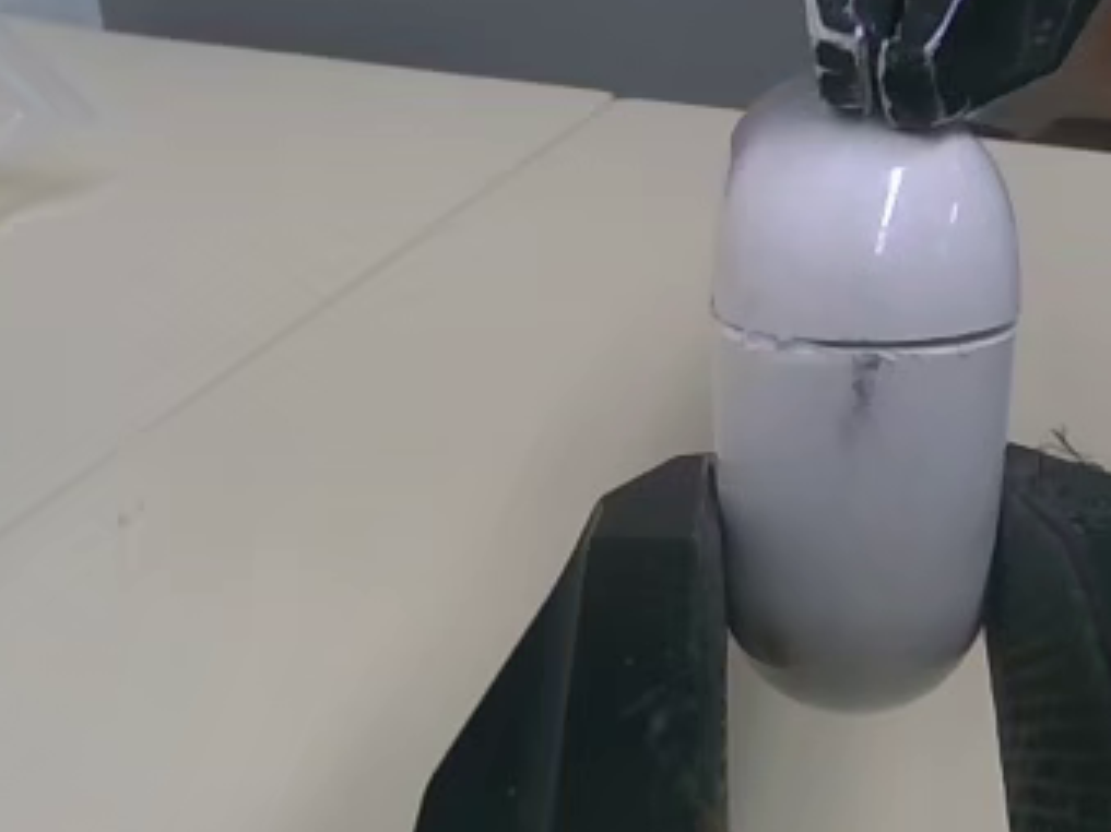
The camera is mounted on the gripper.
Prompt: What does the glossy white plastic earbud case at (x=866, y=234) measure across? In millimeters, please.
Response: 19mm.

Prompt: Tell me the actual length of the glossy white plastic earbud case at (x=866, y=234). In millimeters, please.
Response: 38mm.

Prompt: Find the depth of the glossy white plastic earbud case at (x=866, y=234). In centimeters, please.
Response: 7.7cm.

